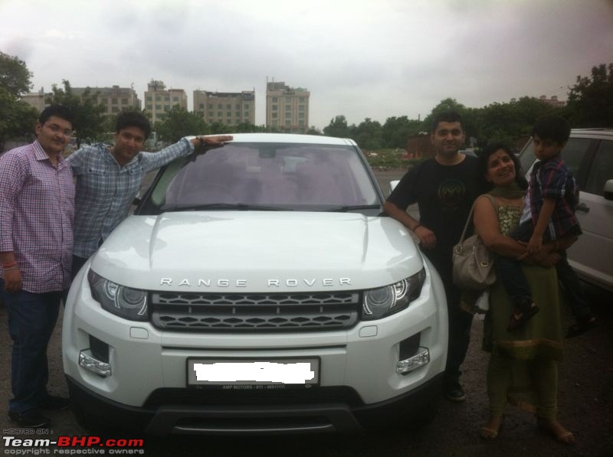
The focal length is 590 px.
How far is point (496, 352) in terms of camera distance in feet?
10.3

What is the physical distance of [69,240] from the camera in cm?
325

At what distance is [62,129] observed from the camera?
3.20m

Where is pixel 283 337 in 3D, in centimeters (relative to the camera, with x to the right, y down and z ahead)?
(-9, 44, 239)

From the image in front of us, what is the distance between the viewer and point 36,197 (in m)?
3.06

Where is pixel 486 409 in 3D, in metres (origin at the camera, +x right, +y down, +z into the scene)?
(1.06, 1.07, 3.49)

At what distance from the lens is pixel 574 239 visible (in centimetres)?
298

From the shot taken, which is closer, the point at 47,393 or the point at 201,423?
the point at 201,423

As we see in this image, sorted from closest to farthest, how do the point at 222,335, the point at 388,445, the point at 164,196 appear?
the point at 222,335 < the point at 388,445 < the point at 164,196

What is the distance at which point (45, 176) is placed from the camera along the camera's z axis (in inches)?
122

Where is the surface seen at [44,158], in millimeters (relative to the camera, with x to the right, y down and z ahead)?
(-1380, -367, 3113)

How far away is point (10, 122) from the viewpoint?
31547mm

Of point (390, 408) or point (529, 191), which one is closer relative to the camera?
point (390, 408)

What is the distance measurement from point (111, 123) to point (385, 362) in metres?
63.7

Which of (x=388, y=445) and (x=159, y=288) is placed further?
(x=388, y=445)

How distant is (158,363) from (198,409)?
0.81ft

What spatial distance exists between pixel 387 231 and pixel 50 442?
2042mm

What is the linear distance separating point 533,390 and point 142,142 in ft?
8.85

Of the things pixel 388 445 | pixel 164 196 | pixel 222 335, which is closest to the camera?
pixel 222 335

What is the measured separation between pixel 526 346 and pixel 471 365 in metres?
1.33

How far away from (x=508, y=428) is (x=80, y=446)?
2256 millimetres

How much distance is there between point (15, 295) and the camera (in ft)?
10.1

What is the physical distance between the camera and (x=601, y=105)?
25.6m
